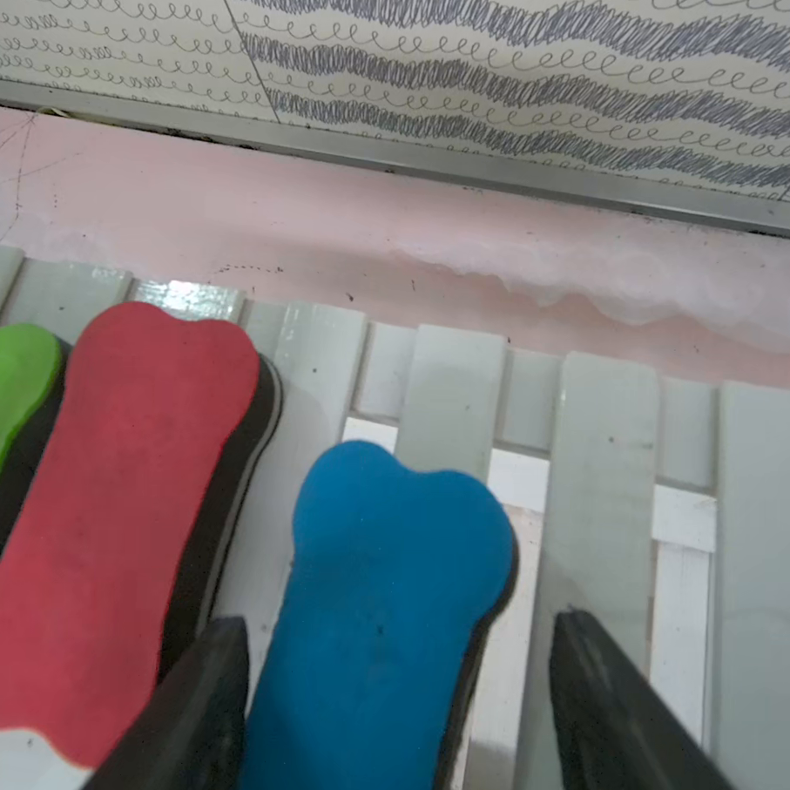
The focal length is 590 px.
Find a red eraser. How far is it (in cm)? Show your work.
Position in the image: (63, 626)
Endpoints: (28, 492), (214, 568)
Size in pixels = sqrt((214 - 28)^2 + (568 - 492)^2) = 201 px
Actual size: about 3.6 cm
Distance from the camera = focal length * actual size / size in pixels = 590 * 3.6 / 201 = 10.6 cm
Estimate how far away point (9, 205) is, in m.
0.515
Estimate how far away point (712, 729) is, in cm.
9.8
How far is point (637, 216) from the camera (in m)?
0.440
